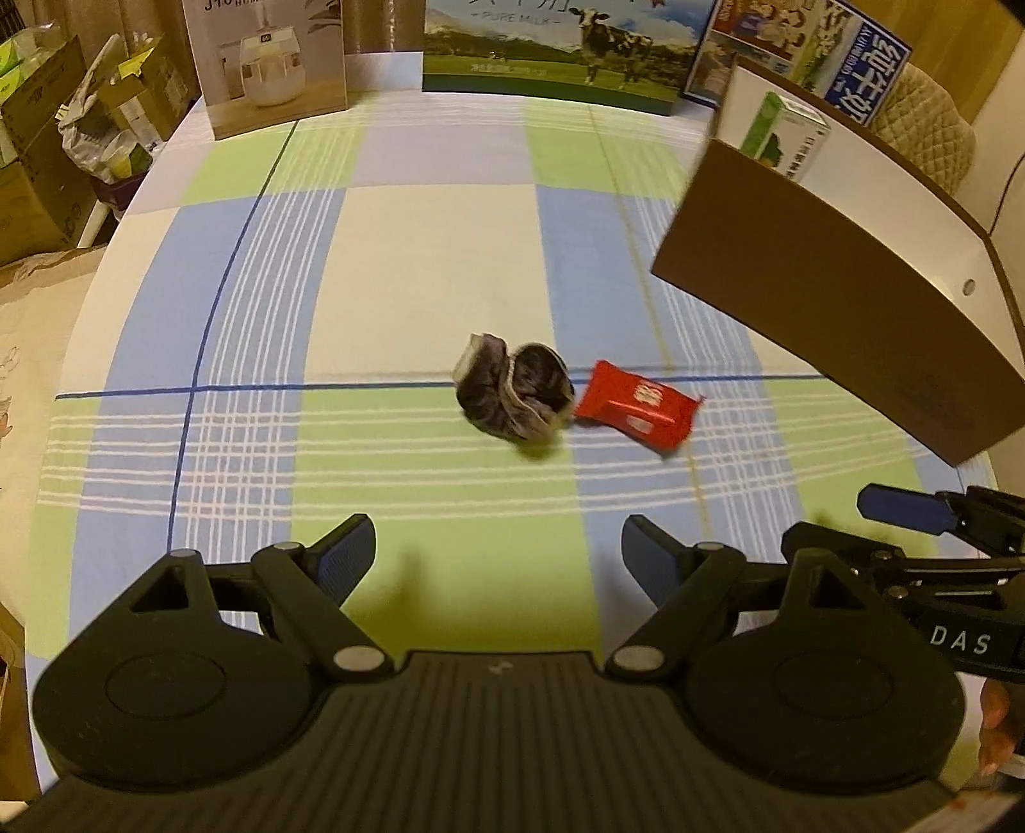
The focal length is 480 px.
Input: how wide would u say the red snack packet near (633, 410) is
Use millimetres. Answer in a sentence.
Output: The red snack packet near (633, 410) is roughly 33 mm across.
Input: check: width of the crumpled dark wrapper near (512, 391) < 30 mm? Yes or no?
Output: no
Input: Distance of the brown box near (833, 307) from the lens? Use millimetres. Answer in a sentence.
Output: From the viewpoint of this photo, the brown box near (833, 307) is 254 mm away.
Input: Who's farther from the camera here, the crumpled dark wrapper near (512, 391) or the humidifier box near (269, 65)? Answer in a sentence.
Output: Of the pair the crumpled dark wrapper near (512, 391) and the humidifier box near (269, 65), the one farther out is the humidifier box.
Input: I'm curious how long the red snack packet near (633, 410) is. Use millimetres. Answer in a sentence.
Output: From one end to the other, the red snack packet near (633, 410) is roughly 63 mm.
